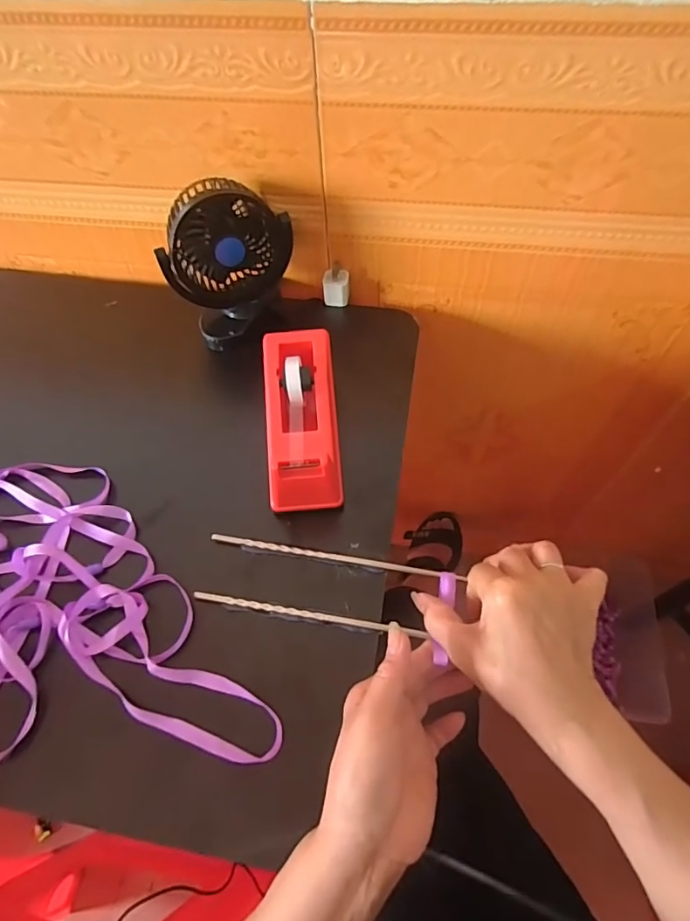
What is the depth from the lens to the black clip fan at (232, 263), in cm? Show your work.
Opposite edges: (287, 213), (204, 341)
True span across the line of sight ~ 15.0 cm
Span in pixels = sqrt((287 - 204)**2 + (341 - 213)**2) = 153 px
Focal length ~ 500 px
Depth = focal length * true span / span in pixels = 500 * 15.0 / 153 = 49.0 cm
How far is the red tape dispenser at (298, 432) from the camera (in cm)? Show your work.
Opposite edges: (297, 330), (307, 511)
True span across the line of sight ~ 15.9 cm
Span in pixels = sqrt((307 - 297)**2 + (511 - 330)**2) = 181 px
Depth = focal length * true span / span in pixels = 500 * 15.9 / 181 = 43.9 cm
